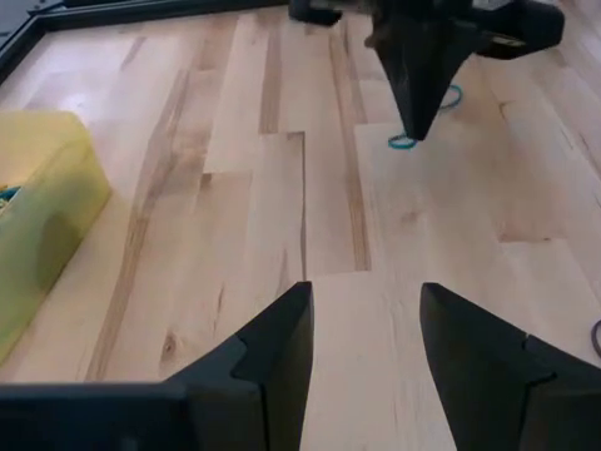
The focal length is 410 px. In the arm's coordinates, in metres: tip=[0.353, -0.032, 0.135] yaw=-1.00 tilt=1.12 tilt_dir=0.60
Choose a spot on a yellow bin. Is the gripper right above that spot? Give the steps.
Yellow bin: pixel (25, 149)
Where the gripper would land: (369, 447)
Offset right in the image: about -0.262 m
Offset up in the image: about 0.207 m
Image right, in the arm's axes = (cos(yaw), sin(yaw)) = (cos(-1.00), sin(-1.00)) = (0.540, -0.841)
Image up, in the arm's axes = (-sin(yaw), cos(yaw)) = (0.841, 0.540)
Move = offset right * image right + offset up * image up = -0.262 * (0.540, -0.841) + 0.207 * (0.841, 0.540) = (0.033, 0.332) m
Goal = tip + move = (0.353, -0.032) + (0.033, 0.332) = (0.386, 0.300) m
Distance to move = sqrt(0.033^2 + 0.332^2) = 0.334 m
Lined up (within 0.02 m)? 0.334 >= 0.02, so no
